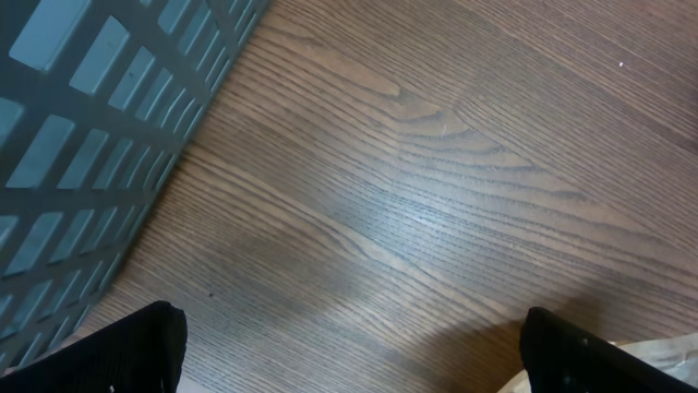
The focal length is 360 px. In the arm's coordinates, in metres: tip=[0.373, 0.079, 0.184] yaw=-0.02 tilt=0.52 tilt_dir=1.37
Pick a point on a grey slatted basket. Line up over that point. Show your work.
Grey slatted basket: at (73, 178)
Spot straight below the gripper: (324, 251)
Error right in the picture ≈ -0.109 m
Error up in the picture ≈ 0.043 m
Picture right, in the arm's axes = (cos(yaw), sin(yaw)) = (cos(-0.02), sin(-0.02)) = (1.000, -0.020)
Picture up, in the arm's axes = (-sin(yaw), cos(yaw)) = (0.020, 1.000)
Move = error right * picture right + error up * picture up = -0.109 * (1.000, -0.020) + 0.043 * (0.020, 1.000) = (-0.108, 0.045) m
New position = tip + move = (0.373, 0.079) + (-0.108, 0.045) = (0.265, 0.124) m
Distance to move = sqrt((-0.108)^2 + 0.045^2) = 0.117 m
Already lined up (within 0.02 m)? 0.117 >= 0.02, so no
